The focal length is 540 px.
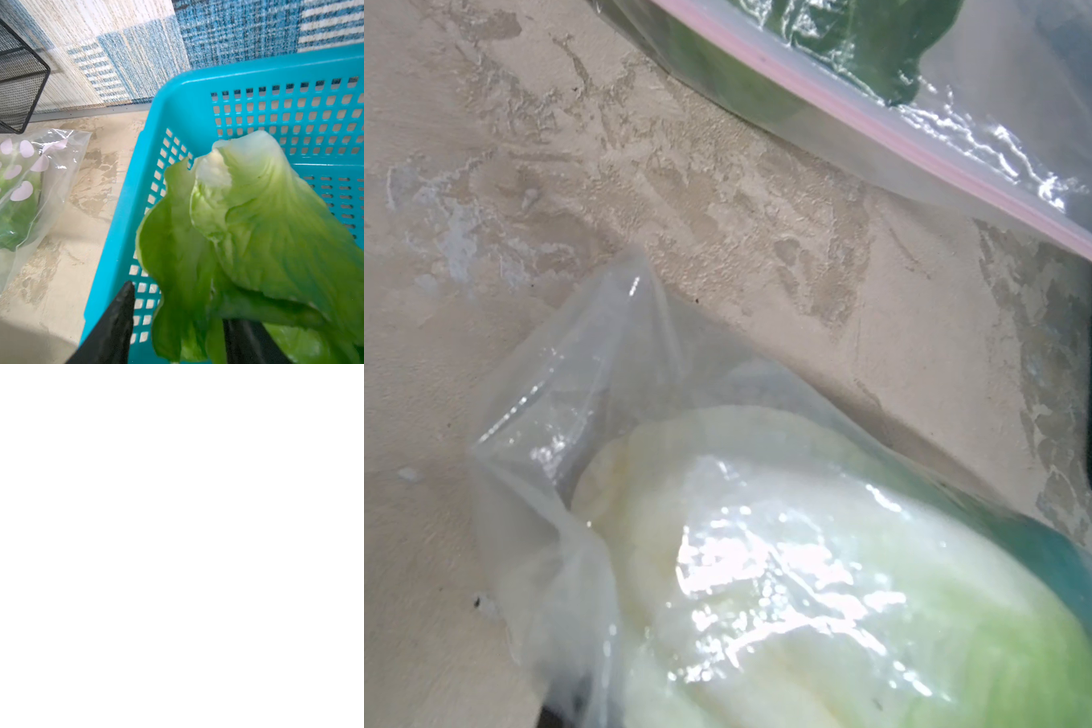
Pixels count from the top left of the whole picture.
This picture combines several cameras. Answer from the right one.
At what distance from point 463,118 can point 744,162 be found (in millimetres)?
118

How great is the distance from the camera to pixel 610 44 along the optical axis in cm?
20.4

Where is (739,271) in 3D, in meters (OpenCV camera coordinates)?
(0.002, -0.034, 0.226)

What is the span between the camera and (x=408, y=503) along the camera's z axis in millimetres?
129

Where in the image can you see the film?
(587, 588)

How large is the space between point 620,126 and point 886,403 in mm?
161

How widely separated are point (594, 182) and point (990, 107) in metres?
0.127

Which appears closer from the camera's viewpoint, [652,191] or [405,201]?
[405,201]

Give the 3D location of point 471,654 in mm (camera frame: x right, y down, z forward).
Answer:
(-69, 75, 133)

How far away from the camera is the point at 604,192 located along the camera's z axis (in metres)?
0.190

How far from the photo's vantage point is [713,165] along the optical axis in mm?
226

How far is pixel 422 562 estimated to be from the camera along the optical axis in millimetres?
128

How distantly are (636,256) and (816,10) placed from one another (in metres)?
0.085

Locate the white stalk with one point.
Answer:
(793, 630)

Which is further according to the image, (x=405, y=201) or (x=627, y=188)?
(x=627, y=188)

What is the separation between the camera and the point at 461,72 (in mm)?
162

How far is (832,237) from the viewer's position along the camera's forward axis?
266 mm

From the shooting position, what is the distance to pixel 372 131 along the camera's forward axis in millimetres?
140

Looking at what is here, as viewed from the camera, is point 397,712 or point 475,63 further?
point 475,63
